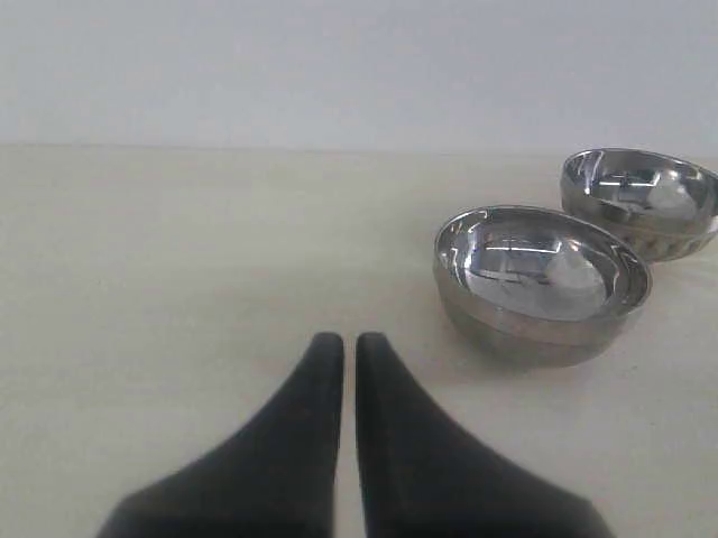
What's the straight distance from the fluted bowl at <641, 198> over to point <60, 96>? A rough figure will do.
63 cm
What's the straight distance from the smooth steel bowl at <542, 283> over to point <598, 68>? A rough figure will do.
36 cm
What's the straight distance from point <712, 374> over to point <651, 71>? A rough figure will do.
40 cm
